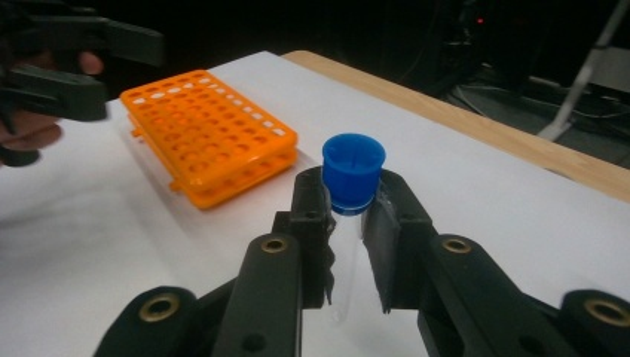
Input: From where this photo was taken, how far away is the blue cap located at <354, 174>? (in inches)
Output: 2.9 in
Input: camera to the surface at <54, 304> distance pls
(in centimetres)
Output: 25.5 cm
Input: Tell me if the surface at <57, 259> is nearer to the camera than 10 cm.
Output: no
